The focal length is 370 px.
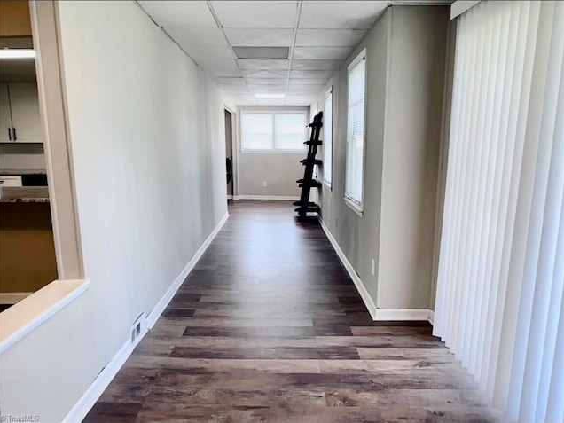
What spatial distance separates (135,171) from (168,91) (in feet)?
3.40

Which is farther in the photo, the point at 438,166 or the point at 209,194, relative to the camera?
the point at 209,194

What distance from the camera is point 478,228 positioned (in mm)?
2041

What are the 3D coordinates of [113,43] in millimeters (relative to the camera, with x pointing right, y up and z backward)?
(-971, 973, -2133)

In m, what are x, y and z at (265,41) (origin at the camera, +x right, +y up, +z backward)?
(-0.14, 1.49, -3.23)

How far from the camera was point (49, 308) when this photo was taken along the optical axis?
1.58 m

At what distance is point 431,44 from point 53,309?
269 cm

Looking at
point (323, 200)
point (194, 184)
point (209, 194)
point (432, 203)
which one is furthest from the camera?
point (323, 200)

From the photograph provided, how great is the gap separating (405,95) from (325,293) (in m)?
1.81

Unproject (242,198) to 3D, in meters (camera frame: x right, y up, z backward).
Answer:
(-0.99, 0.33, -9.25)

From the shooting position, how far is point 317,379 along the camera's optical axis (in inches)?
83.7

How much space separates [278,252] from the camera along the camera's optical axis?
466 cm

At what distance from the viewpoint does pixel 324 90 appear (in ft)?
19.6

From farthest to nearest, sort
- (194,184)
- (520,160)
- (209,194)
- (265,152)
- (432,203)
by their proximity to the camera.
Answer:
(265,152)
(209,194)
(194,184)
(432,203)
(520,160)

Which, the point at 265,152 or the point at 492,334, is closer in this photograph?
the point at 492,334

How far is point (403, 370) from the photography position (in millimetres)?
2213

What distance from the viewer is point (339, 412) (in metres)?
1.86

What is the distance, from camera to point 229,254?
4574 millimetres

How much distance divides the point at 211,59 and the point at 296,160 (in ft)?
17.2

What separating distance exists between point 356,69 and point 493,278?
2.43m

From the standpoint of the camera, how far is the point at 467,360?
215cm

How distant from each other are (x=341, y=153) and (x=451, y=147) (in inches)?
90.2

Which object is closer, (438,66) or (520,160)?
(520,160)
